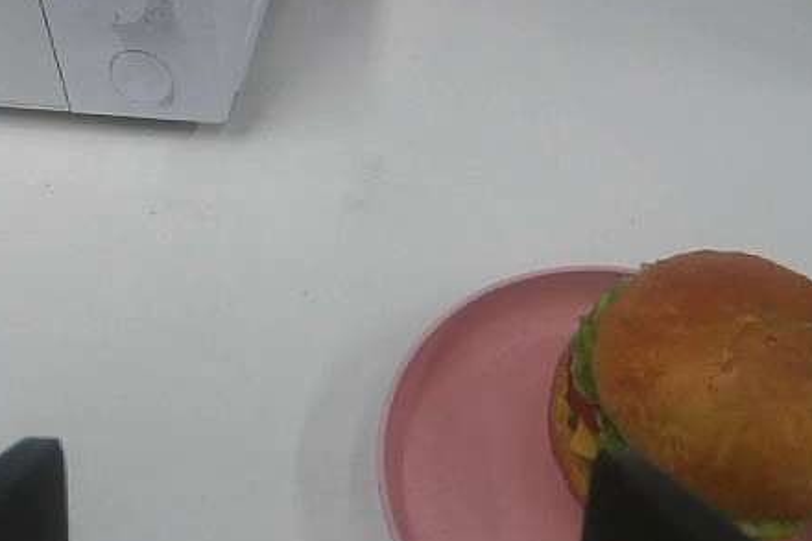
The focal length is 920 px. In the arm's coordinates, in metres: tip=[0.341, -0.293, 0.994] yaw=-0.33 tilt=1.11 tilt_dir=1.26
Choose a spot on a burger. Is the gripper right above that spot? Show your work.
Burger: at (731, 386)
Where the gripper would land: below the image
Gap right in the image ~ 0.125 m
Gap up in the image ~ 0.113 m
Image right, in the arm's axes = (cos(yaw), sin(yaw)) = (cos(-0.33), sin(-0.33)) = (0.946, -0.324)
Image up, in the arm's axes = (-sin(yaw), cos(yaw)) = (0.324, 0.946)
Move = gap right * image right + gap up * image up = 0.125 * (0.946, -0.324) + 0.113 * (0.324, 0.946) = (0.155, 0.066) m
Goal = tip + move = (0.341, -0.293) + (0.155, 0.066) = (0.496, -0.227) m
Length of the move = sqrt(0.155**2 + 0.066**2) = 0.168 m
Lined up (within 0.02 m)? 0.168 >= 0.02, so no
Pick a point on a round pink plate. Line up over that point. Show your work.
Round pink plate: at (473, 497)
Where the gripper would land: below the image
Gap right in the image ~ 0.056 m
Gap up in the image ~ 0.133 m
Image right, in the arm's axes = (cos(yaw), sin(yaw)) = (cos(-0.33), sin(-0.33)) = (0.946, -0.324)
Image up, in the arm's axes = (-sin(yaw), cos(yaw)) = (0.324, 0.946)
Move = gap right * image right + gap up * image up = 0.056 * (0.946, -0.324) + 0.133 * (0.324, 0.946) = (0.096, 0.108) m
Goal = tip + move = (0.341, -0.293) + (0.096, 0.108) = (0.437, -0.185) m
Length of the move = sqrt(0.096**2 + 0.108**2) = 0.144 m
Lined up to begin with (within 0.02 m)? 0.144 >= 0.02, so no
